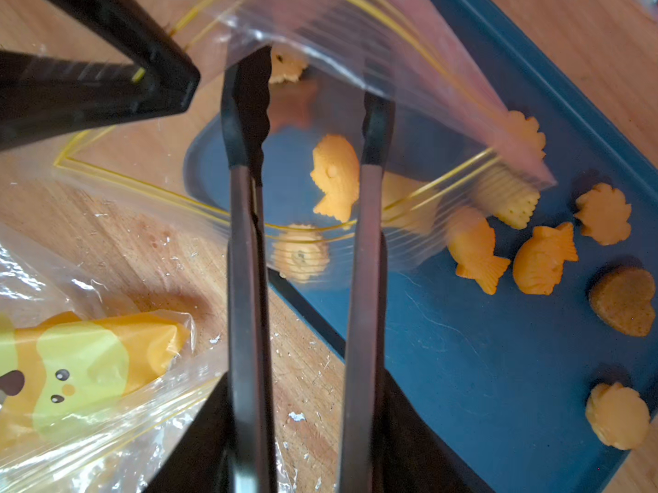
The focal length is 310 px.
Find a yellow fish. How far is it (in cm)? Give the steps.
Position in the image: (542, 256)
Endpoints: (519, 289), (571, 224)
Span in pixels = sqrt((571 - 519)^2 + (289 - 224)^2) = 83 px
True span: about 6.5 cm
Distance = focal length * true span / span in pixels = 310 * 6.5 / 83 = 24.3 cm
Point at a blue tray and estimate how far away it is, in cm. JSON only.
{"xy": [496, 363], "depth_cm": 23.8}
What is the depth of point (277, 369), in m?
0.232
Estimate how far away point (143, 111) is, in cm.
9.5
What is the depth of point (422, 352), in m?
0.235
